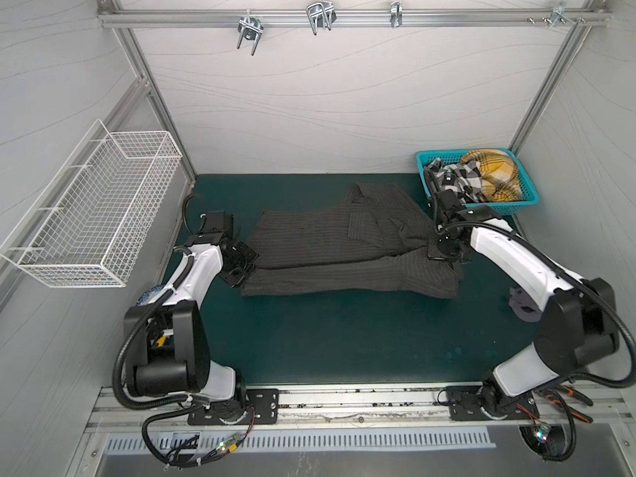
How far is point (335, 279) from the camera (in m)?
0.919
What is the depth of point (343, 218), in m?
1.103
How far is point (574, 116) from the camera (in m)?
0.919
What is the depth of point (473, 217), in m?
0.625
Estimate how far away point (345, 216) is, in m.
1.104
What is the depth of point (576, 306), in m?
0.443
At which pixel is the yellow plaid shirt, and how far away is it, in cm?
(500, 181), 110.1 cm
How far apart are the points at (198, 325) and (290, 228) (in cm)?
62.3
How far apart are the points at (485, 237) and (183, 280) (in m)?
0.517
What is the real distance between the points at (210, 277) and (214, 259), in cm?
3.4
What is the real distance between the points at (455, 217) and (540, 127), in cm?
68.1
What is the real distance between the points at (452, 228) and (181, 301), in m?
0.485
